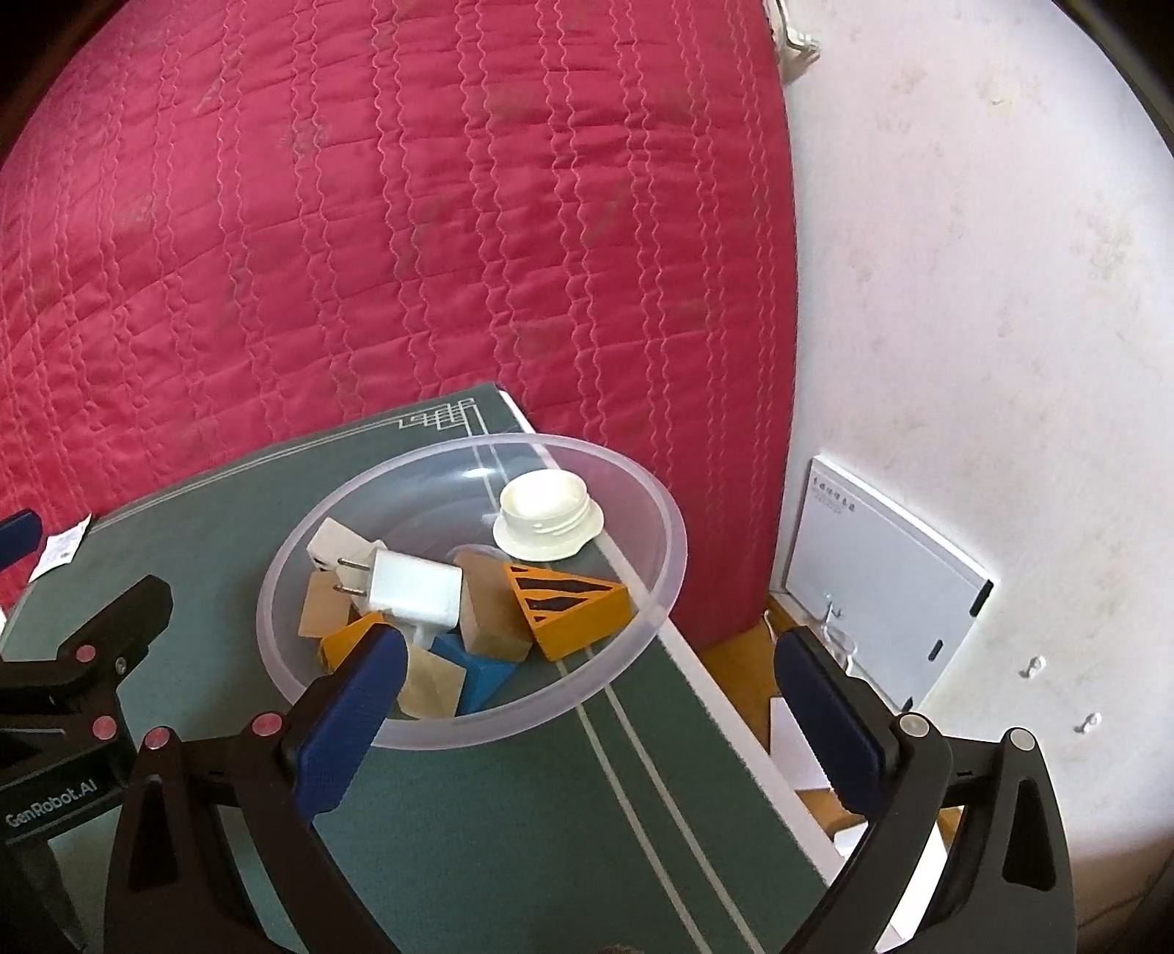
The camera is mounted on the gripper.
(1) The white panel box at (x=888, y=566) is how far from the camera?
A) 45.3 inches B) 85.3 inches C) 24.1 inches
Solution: C
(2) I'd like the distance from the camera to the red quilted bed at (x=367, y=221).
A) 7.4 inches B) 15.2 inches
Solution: B
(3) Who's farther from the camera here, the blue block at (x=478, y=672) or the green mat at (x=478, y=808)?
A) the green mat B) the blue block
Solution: B
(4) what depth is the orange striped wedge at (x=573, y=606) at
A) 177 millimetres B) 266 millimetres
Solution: A
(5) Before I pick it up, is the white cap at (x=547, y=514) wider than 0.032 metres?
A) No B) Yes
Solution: B
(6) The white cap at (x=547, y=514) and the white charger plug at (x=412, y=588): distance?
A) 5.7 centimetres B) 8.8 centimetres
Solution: B
